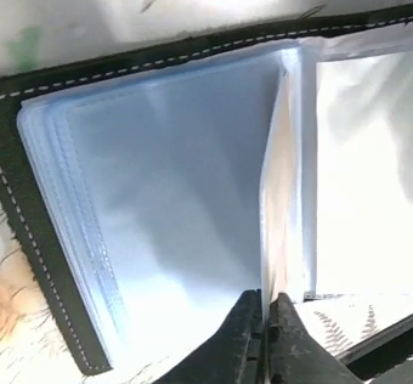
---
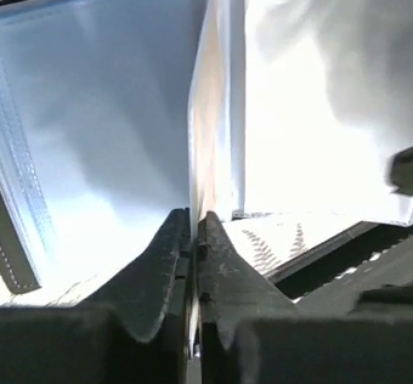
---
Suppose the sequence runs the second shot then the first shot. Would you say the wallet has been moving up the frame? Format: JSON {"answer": "no"}
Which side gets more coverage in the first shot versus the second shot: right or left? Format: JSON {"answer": "left"}
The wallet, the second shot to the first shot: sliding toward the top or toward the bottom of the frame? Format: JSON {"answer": "toward the bottom"}
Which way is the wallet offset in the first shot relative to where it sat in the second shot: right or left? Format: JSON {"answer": "right"}
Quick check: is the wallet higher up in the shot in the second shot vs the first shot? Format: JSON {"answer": "yes"}
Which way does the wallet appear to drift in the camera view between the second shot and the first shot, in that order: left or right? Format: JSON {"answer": "right"}
